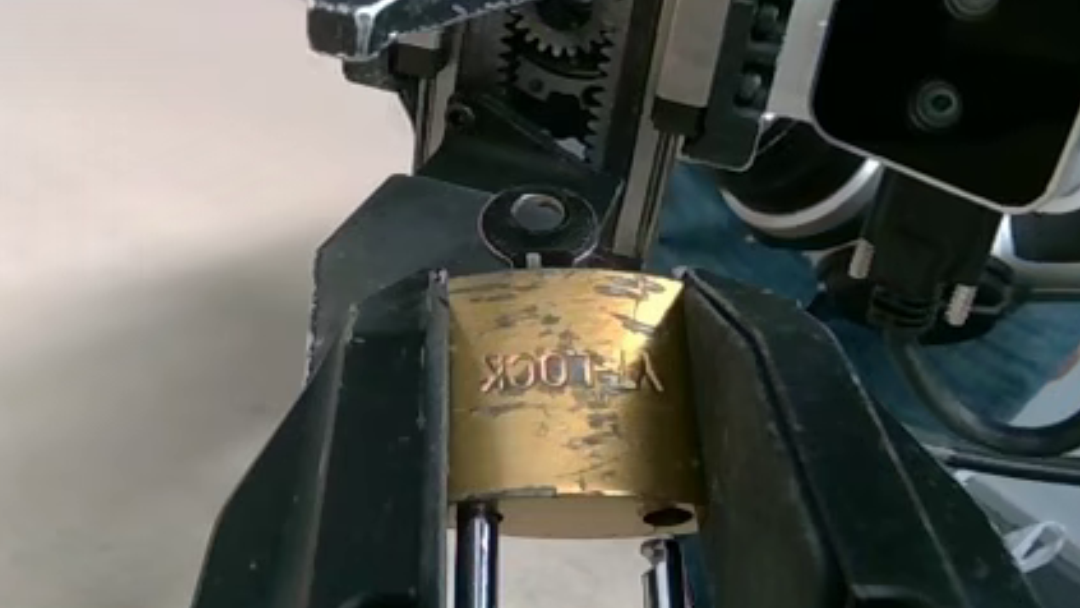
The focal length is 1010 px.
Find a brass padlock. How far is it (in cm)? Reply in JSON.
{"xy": [575, 435], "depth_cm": 8.8}
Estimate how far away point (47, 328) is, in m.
0.28
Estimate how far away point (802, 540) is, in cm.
6.4
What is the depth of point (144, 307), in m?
0.31
